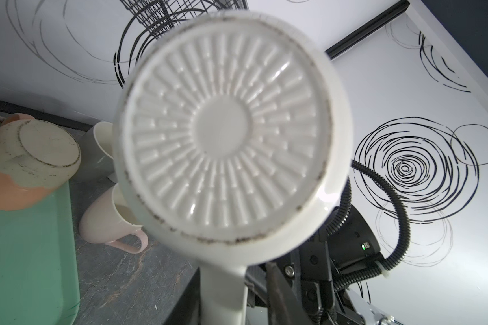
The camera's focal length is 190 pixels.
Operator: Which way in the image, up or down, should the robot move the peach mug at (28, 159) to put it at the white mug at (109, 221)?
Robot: down
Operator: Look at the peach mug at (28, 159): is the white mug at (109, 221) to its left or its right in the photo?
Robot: right
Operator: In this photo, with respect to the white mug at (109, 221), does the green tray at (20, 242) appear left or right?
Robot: left
